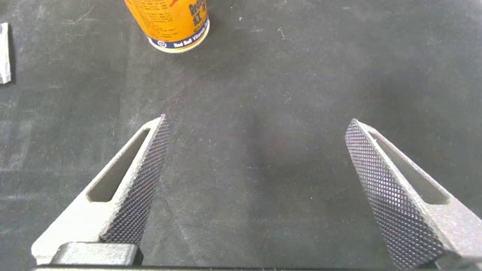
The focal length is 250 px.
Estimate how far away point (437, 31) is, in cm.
21.7
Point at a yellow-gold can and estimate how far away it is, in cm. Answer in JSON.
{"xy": [167, 22], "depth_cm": 20.2}
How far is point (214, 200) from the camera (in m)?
0.189
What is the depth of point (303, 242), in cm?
17.6
